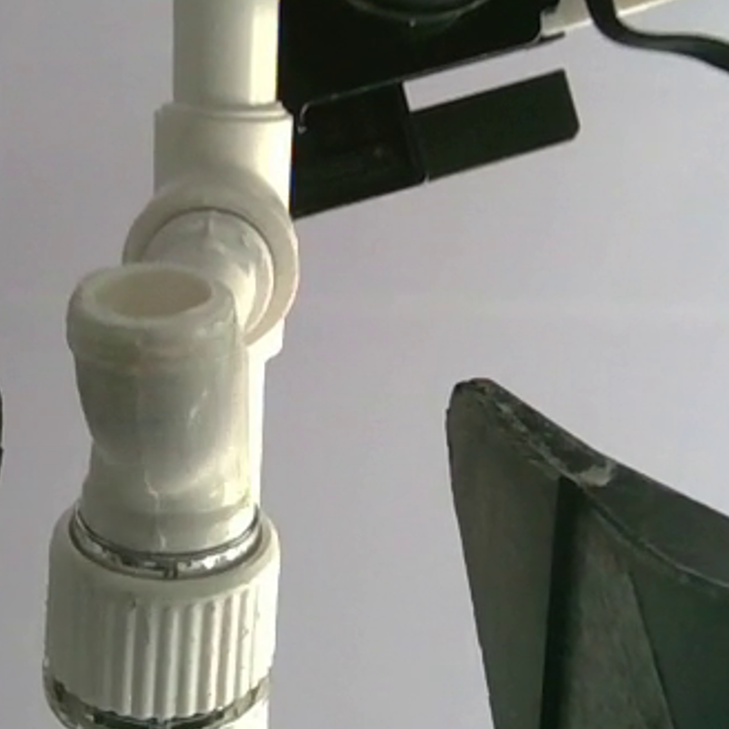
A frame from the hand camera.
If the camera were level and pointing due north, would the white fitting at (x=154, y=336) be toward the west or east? west
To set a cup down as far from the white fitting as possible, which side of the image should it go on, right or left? right
